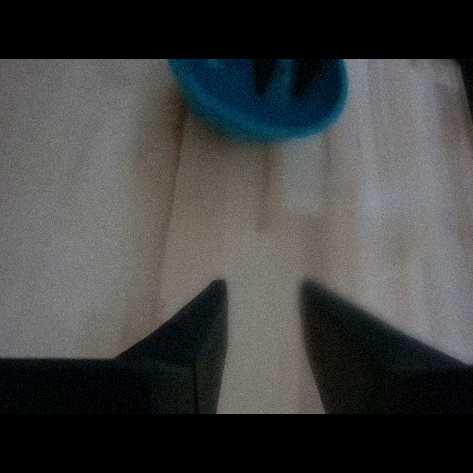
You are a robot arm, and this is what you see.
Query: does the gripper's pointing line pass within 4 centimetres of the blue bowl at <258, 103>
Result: No.
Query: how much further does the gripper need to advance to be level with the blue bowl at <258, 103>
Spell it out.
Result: Twenty-one centimetres.
